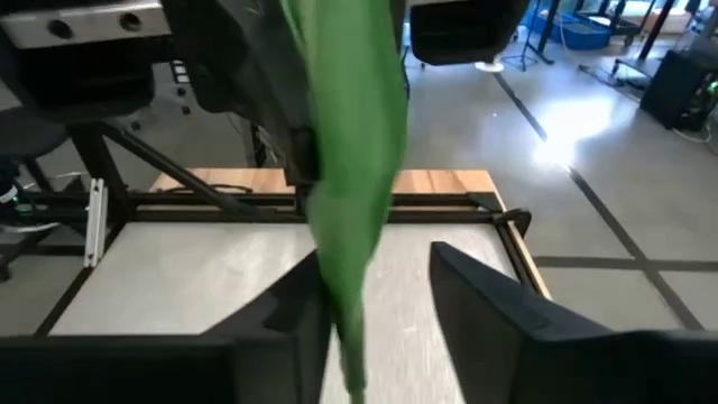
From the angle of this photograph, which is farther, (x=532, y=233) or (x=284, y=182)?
(x=532, y=233)

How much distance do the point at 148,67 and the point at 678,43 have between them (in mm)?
4124

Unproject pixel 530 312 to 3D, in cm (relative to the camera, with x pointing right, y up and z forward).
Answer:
(3.1, -2.0, 6.5)

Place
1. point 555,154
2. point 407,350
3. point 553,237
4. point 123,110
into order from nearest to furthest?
point 123,110, point 407,350, point 553,237, point 555,154

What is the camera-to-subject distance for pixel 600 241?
1896mm

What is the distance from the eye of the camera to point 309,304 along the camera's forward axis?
67 mm

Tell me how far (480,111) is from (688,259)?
1781 mm

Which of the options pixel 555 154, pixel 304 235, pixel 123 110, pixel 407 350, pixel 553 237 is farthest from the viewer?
pixel 555 154

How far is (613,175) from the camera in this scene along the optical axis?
2.369 m

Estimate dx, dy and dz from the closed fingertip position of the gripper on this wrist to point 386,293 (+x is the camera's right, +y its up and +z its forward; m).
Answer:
(0.037, -0.134, 0.480)

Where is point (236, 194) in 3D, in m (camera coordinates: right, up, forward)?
(-0.236, 0.009, 0.708)

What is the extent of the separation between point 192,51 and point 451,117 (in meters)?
3.098

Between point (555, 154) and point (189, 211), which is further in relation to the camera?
point (555, 154)

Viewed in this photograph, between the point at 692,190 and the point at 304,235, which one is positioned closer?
the point at 304,235

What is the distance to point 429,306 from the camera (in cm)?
56.7

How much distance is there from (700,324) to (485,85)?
103.92 inches

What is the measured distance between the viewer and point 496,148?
2.636 meters

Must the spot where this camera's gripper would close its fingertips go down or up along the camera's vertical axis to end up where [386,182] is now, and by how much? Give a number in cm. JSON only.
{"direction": "up", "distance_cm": 2.2}

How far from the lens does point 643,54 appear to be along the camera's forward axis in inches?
141.82

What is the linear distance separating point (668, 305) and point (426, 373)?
5.576ft

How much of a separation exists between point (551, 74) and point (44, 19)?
444.2 centimetres

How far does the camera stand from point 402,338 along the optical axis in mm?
528

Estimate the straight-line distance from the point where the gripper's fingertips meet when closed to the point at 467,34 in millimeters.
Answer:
112

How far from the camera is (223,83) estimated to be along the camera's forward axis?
4.87 inches

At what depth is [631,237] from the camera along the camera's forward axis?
1.924 m

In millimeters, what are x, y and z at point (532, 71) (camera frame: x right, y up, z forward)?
(1876, 1372, 3868)

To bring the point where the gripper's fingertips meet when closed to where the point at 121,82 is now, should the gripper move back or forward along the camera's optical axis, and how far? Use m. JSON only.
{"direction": "forward", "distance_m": 0.033}
